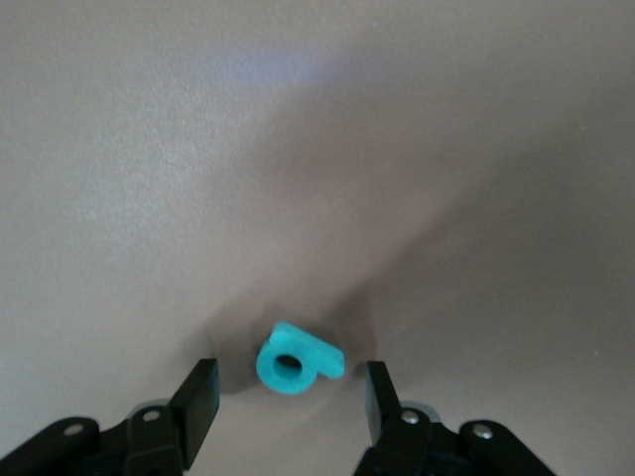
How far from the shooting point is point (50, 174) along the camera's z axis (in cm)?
14.1

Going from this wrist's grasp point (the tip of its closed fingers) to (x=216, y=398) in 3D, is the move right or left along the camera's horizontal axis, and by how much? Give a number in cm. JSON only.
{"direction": "left", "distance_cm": 3.1}

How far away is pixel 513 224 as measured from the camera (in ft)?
0.47

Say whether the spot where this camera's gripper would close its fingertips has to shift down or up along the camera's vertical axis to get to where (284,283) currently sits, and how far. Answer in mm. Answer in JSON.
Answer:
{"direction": "up", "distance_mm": 43}

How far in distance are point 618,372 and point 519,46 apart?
136 millimetres

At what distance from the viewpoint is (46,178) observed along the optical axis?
0.14 meters

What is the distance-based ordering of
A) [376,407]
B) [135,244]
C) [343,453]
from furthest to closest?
[343,453], [135,244], [376,407]

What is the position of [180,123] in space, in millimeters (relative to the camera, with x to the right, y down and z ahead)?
(-50, -41, 136)

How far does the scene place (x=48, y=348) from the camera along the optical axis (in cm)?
15.8

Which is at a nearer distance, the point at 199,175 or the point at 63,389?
the point at 199,175

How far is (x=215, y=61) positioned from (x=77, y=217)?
3.08 inches

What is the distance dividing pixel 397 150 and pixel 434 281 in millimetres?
52

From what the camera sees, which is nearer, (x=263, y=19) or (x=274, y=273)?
(x=263, y=19)

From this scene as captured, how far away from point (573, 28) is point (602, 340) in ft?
0.39

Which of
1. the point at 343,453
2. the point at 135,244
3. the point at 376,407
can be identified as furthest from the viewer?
the point at 343,453

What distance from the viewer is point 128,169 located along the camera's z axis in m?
0.14

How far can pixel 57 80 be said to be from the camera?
0.13 m

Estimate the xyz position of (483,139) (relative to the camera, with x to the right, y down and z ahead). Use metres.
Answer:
(0.058, -0.036, 0.136)

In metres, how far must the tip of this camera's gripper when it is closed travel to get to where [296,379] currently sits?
0.01

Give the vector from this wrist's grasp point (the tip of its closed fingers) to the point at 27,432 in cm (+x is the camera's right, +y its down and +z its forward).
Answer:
(-11.8, 2.5, 0.4)

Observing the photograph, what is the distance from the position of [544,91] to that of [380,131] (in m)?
0.06

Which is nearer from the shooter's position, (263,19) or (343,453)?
(263,19)

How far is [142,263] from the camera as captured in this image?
14.9cm

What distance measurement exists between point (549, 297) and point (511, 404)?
0.05 meters

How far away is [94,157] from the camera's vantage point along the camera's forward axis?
0.457 ft

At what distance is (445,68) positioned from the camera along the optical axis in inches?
5.14

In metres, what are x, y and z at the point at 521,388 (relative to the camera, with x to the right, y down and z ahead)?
(0.084, 0.062, 0.159)
